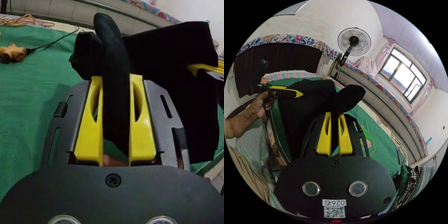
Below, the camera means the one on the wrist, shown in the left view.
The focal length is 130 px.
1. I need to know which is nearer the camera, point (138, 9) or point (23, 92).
Point (23, 92).
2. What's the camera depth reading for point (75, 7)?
102.1 cm.
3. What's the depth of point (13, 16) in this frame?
62.8 cm.
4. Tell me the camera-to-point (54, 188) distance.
5.2 cm.
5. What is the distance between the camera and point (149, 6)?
118.2 cm.
